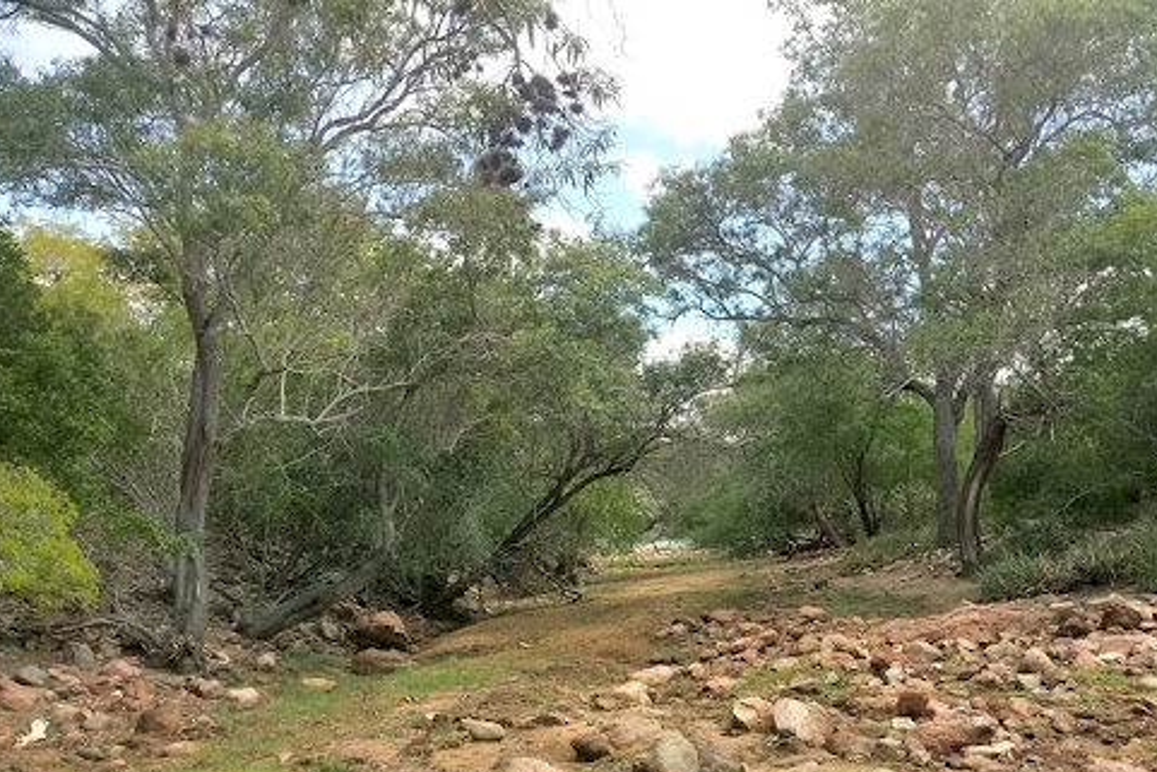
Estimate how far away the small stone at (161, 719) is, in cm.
795.7
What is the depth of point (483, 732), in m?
7.035
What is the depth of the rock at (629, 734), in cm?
635.9
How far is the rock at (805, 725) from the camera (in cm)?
649.6
